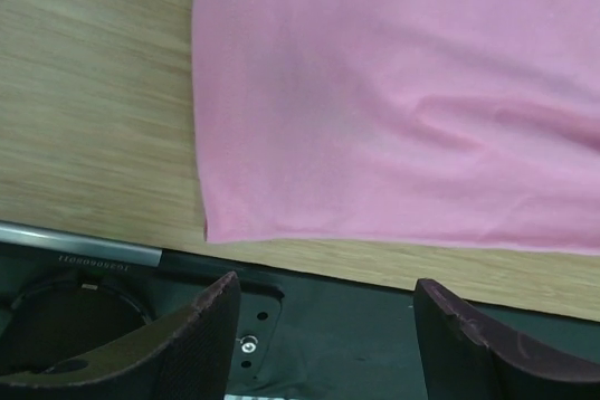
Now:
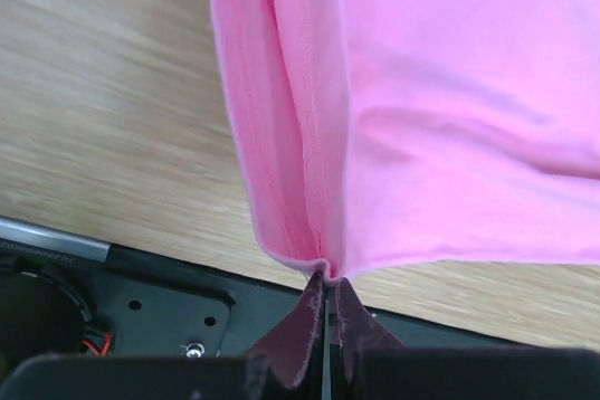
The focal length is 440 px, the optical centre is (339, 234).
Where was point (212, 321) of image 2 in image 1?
[265, 315]
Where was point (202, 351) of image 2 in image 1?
[256, 343]
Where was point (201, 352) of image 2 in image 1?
[255, 344]
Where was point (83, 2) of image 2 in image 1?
[122, 13]
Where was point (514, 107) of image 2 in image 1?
[562, 94]
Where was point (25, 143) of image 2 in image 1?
[72, 159]
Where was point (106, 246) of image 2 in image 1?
[158, 251]
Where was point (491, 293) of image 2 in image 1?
[527, 271]
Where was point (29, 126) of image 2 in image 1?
[75, 142]
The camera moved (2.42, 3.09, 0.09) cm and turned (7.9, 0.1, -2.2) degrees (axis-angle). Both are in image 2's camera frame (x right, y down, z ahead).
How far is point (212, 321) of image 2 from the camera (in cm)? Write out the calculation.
Match in image 1: (265, 315)
Lens distortion: small
Corrected for the turn = (265, 315) rotated by (-7.9, -0.1, 2.2) degrees = (257, 377)
Shift in y = 377 - 321 = 56 px
Pixels from centre = 377 - 234 = 143 px
Depth = (focal length · move down - pixels from centre · move ahead) / shift = (440 · 3.09 - 143 · 0.09) / 56 = (1359.6 - 12.87) / 56 = 1346.73 / 56 = 24.0 cm
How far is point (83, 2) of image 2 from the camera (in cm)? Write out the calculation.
Match in image 1: (122, 13)
Lens distortion: small
Corrected for the turn = (122, 13) rotated by (-7.9, -0.1, 2.2) degrees = (141, 77)
Shift in y = 77 - 2 = 75 px
Pixels from centre = 77 - 234 = -157 px
Depth = (focal length · move down - pixels from centre · move ahead) / shift = (440 · 3.09 - (-157) · 0.09) / 75 = (1359.6 - (-14.13)) / 75 = 1373.73 / 75 = 18.3 cm
